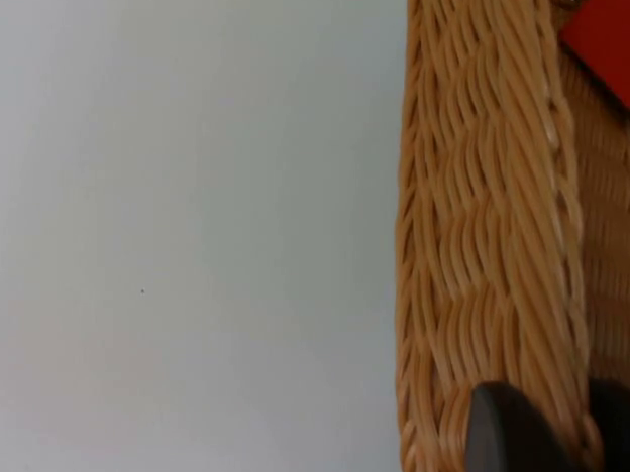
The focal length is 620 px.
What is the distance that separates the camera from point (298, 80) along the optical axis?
11.93 inches

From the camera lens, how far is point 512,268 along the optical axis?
0.128 metres

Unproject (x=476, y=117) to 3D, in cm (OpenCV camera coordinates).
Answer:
(4.0, -3.0, 15.6)

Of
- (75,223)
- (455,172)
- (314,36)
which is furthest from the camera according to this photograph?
(314,36)

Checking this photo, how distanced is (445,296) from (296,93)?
178mm

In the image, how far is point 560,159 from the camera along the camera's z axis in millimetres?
132

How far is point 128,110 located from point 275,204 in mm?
73

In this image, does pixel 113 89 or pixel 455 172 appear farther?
pixel 113 89

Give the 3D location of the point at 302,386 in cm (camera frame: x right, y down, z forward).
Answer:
(-0.6, 6.6, 27.2)

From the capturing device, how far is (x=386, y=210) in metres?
0.314

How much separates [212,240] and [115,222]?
4.0 centimetres

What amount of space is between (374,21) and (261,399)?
0.206 meters

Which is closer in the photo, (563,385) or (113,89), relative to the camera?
(563,385)

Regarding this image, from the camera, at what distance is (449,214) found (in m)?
0.156

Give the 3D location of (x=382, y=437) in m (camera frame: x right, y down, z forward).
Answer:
(0.031, 0.094, 0.287)

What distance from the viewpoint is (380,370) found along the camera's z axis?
29.2 centimetres

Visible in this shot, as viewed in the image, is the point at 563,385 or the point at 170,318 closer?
the point at 563,385

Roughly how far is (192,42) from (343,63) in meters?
0.082

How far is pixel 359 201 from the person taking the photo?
1.006 feet

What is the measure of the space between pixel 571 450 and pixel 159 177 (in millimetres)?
195

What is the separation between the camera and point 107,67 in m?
0.254

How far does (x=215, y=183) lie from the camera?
10.58 inches

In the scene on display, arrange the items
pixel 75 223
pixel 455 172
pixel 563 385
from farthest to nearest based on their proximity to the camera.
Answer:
pixel 75 223 → pixel 455 172 → pixel 563 385
